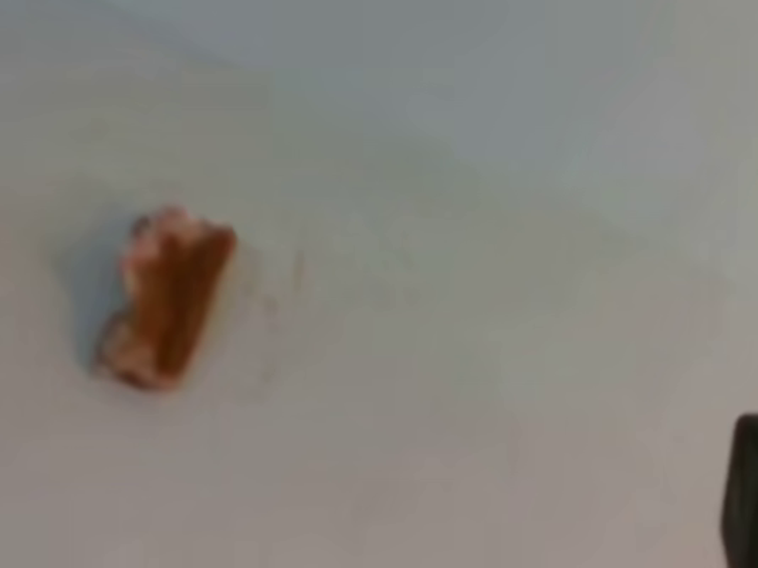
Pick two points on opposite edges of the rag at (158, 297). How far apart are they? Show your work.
Physical span ≈ 4.8 cm
Opposite edges: (122, 283), (208, 316)
Span in the image = √((208 − 122)² + (316 − 283)²) = 92 px
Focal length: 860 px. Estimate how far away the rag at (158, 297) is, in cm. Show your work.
Depth = focal length × physical span / span in the image = 860 × 4.8 / 92 = 44.9 cm
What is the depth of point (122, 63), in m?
0.605
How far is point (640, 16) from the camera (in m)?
0.559
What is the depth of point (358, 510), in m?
0.419
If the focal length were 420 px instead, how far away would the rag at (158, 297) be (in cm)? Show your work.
Depth = focal length × physical span / span in the image = 420 × 4.8 / 92 = 21.9 cm
